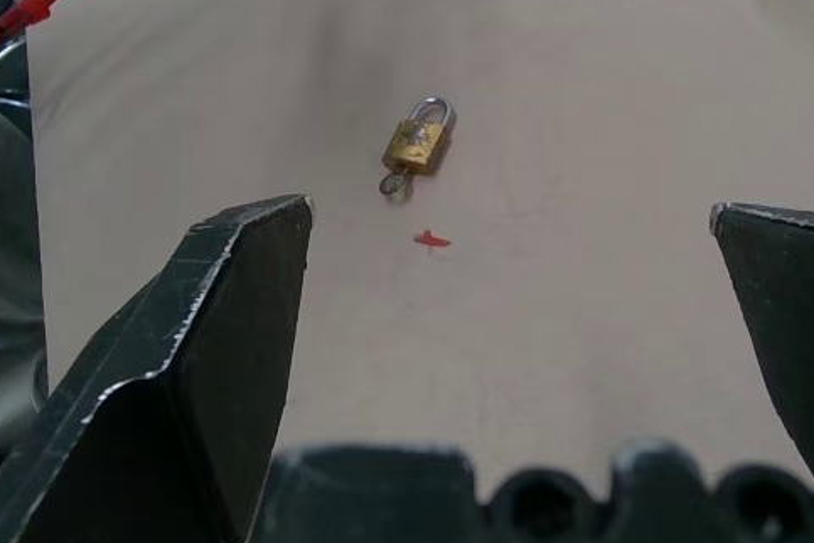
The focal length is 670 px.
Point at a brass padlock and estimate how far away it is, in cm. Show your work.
Location: (418, 142)
Edge pixels: (394, 137), (441, 159)
Size in pixels = √((441 - 394)² + (159 - 137)²) = 52 px
Real size ≈ 2.3 cm
Distance from the camera = focal length · real size / size in pixels = 670 · 2.3 / 52 = 29.6 cm
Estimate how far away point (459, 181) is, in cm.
28.0
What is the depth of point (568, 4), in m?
0.329
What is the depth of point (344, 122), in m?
0.318
